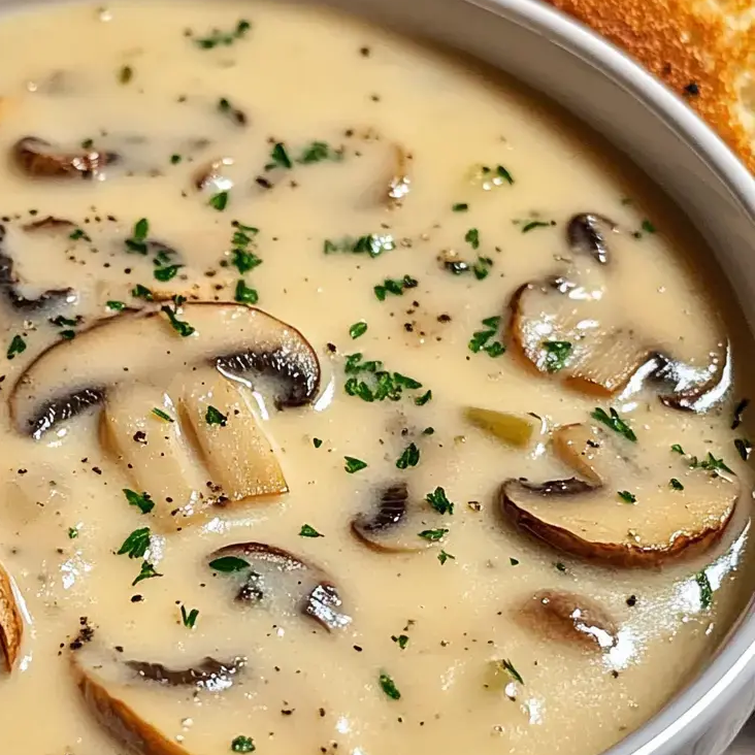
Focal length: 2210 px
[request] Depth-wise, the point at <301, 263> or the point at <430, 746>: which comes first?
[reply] point at <430, 746>
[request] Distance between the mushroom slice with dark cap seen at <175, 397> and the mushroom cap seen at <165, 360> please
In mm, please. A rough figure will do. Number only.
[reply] 7
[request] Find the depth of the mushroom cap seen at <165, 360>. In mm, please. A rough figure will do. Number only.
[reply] 323
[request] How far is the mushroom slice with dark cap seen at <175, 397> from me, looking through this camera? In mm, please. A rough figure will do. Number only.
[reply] 319
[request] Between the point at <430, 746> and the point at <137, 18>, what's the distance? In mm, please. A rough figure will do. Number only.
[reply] 156
